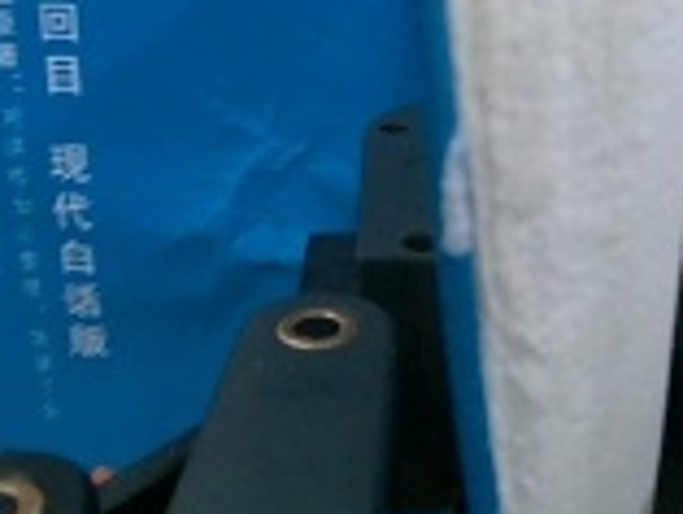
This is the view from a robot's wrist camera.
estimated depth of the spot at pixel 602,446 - 3 inches
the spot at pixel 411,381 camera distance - 3 inches
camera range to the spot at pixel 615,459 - 3 inches
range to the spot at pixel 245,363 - 3 inches
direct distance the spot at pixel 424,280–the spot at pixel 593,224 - 1 inch
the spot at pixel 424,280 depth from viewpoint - 3 inches
